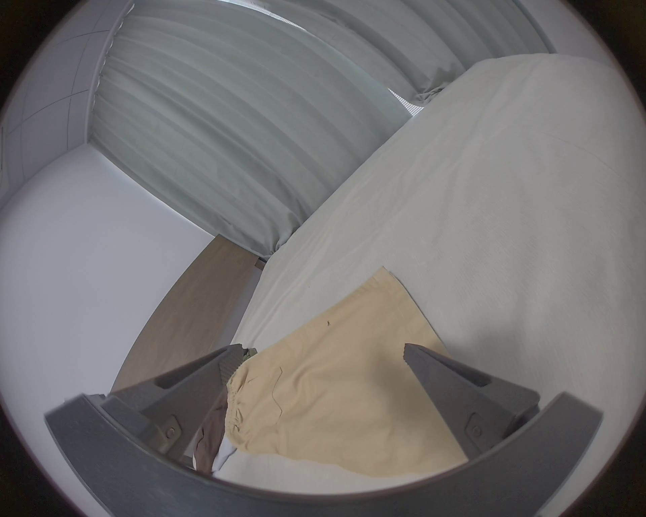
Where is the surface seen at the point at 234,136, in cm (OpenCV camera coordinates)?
(-51.8, -71.9, 82.9)

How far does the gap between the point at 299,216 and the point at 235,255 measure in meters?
0.598

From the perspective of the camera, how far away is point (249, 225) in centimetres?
124.5

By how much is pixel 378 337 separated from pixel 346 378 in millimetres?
65

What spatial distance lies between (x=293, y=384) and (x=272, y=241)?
3.827 feet

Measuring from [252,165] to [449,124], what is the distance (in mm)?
1020

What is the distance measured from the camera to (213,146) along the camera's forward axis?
2.781 ft

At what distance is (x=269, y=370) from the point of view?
334mm

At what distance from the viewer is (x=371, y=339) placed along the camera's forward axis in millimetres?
208

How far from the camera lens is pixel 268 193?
1049 millimetres

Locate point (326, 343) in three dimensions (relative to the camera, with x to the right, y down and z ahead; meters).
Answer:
(0.006, 0.137, 0.267)

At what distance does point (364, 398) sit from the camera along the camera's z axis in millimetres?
148

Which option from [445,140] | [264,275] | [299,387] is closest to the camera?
[299,387]

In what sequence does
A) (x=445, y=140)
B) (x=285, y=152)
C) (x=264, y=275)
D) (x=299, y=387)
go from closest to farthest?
(x=299, y=387) < (x=445, y=140) < (x=285, y=152) < (x=264, y=275)

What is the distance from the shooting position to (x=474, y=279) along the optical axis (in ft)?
0.485

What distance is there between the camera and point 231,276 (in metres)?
1.163

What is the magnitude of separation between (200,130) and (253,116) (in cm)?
37.1

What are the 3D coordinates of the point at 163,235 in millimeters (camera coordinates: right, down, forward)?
(-1183, -175, 1009)

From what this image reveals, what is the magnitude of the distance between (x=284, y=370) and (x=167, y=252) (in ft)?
4.113

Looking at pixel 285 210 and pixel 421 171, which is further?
pixel 285 210

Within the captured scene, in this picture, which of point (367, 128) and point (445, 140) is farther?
point (367, 128)

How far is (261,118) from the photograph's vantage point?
29.89 inches

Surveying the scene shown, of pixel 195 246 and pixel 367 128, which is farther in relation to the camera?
pixel 195 246
